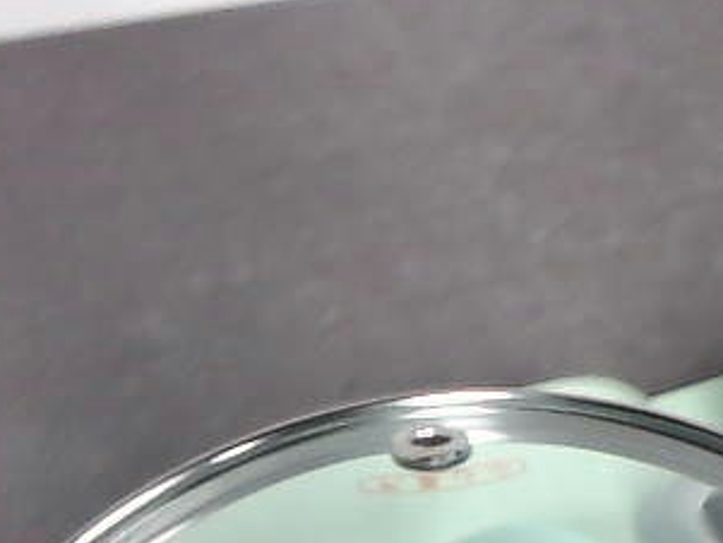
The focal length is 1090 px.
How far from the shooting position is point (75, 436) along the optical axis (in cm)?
43.6

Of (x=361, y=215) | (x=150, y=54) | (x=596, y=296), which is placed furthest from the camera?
(x=150, y=54)

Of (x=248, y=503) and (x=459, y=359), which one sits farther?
(x=459, y=359)

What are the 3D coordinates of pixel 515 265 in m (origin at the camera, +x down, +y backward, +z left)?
(-0.003, -0.505, -0.071)

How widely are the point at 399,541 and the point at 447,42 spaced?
19.50 inches

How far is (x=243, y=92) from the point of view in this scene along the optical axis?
0.598m

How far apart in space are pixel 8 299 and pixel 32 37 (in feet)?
0.638

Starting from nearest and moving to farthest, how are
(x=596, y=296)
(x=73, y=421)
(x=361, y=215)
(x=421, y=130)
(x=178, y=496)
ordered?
(x=178, y=496)
(x=73, y=421)
(x=596, y=296)
(x=361, y=215)
(x=421, y=130)

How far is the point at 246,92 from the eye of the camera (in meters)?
0.598

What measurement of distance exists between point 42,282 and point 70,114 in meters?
0.118

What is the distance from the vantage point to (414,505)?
0.587 ft

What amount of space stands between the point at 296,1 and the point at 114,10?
0.328 ft

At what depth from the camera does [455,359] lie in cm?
46.4

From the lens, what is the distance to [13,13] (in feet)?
2.031

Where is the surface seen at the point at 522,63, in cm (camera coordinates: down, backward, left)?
(-11.7, -62.1, -9.1)

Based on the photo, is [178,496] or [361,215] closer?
[178,496]

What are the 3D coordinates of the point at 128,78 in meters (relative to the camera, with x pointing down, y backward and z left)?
(-0.098, -0.604, 0.118)

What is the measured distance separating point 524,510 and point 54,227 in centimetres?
38.5

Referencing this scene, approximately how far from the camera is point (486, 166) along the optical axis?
1.824 ft

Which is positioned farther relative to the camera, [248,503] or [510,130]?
[510,130]

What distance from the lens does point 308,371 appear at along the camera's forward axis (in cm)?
45.9

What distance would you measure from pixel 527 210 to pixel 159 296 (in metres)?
0.177

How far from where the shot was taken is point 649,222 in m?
0.528
